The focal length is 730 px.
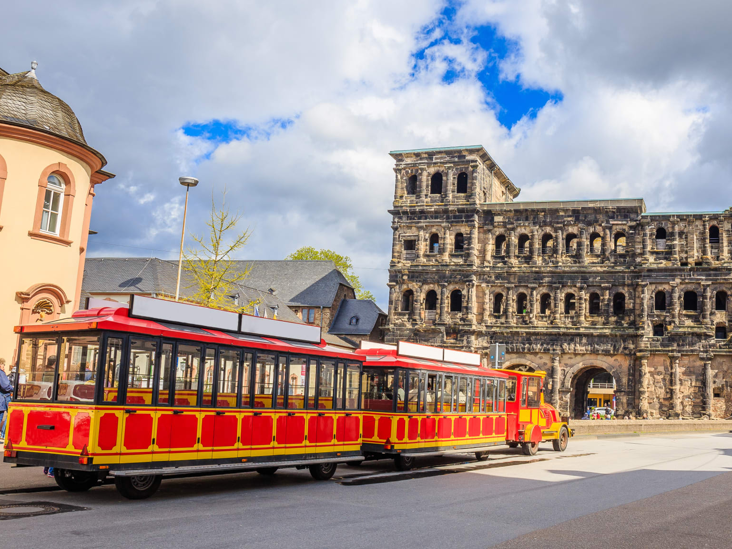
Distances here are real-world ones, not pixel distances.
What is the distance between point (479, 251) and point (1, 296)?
3547cm

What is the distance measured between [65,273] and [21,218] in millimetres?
2146

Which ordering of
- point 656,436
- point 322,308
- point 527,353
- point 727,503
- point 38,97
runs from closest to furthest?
point 727,503 < point 38,97 < point 656,436 < point 527,353 < point 322,308

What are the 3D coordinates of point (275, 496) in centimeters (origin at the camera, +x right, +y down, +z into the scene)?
(-148, 364, 1202)

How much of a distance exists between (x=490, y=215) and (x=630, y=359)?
1353 cm

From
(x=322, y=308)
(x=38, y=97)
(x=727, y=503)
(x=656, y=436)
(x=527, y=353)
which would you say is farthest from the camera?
(x=322, y=308)

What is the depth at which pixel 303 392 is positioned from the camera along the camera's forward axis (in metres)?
14.1

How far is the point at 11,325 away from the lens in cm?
2040

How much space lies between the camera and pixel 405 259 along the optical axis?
5149cm

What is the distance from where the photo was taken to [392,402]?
16.5 m

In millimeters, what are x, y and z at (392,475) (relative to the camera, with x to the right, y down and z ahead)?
(569, 4282, 15475)

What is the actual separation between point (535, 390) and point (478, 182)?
3052cm

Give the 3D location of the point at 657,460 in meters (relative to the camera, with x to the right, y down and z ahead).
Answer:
(8.39, 5.35, 20.57)

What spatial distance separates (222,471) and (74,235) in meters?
12.8

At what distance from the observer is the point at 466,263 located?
50.2 m

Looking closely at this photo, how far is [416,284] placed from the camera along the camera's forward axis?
1997 inches

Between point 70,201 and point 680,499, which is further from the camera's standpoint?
point 70,201

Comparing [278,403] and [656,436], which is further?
[656,436]

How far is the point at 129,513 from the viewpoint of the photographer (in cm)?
985

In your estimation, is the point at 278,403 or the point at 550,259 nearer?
the point at 278,403

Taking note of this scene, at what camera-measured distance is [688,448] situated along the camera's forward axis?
86.6 feet

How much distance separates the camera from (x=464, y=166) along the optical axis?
5073cm

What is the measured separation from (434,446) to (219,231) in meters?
17.7
